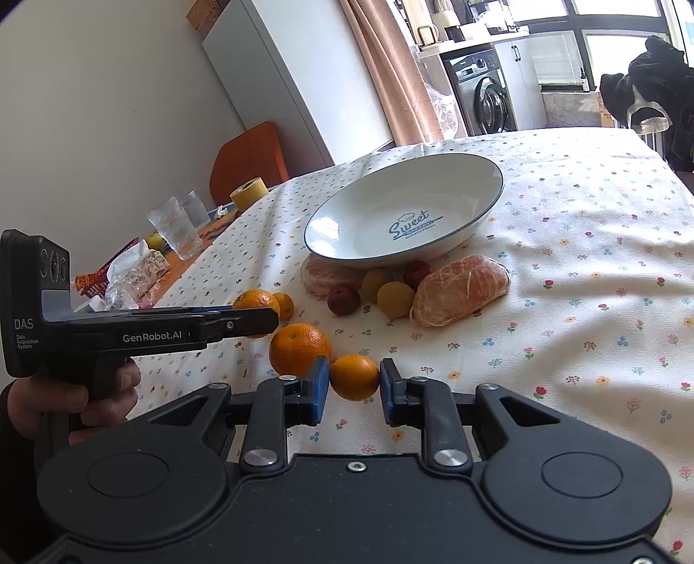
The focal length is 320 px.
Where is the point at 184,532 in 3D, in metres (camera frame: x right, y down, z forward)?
(-0.027, 0.038, 0.034)

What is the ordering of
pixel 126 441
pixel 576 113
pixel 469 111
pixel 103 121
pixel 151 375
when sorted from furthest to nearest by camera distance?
pixel 576 113
pixel 469 111
pixel 103 121
pixel 151 375
pixel 126 441

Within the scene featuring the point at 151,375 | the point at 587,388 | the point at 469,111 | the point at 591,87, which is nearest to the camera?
the point at 587,388

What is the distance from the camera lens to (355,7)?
36.77 inches

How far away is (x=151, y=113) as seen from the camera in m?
1.07

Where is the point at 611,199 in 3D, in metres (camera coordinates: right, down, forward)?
(0.242, -0.082, 0.229)

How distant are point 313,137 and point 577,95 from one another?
7.547 feet

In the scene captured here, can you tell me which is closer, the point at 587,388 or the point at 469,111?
the point at 587,388

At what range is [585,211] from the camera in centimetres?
23.2

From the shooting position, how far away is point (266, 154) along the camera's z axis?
1163 millimetres

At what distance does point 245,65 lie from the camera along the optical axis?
1017mm

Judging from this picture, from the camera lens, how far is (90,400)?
0.13m

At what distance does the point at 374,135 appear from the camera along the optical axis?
1204mm

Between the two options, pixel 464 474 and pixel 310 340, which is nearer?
pixel 464 474

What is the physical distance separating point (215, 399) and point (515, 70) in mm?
2539

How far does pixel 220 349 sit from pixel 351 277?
15.1 centimetres

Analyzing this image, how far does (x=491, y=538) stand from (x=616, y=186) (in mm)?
347

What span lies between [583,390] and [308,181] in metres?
0.62

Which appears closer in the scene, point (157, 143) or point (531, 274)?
point (531, 274)

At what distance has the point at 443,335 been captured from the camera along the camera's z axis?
0.21 metres

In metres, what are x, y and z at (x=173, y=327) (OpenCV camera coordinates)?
(-0.094, 0.022, 0.147)

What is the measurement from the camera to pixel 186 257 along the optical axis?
1.988 feet

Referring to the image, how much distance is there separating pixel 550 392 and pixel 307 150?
3.909ft
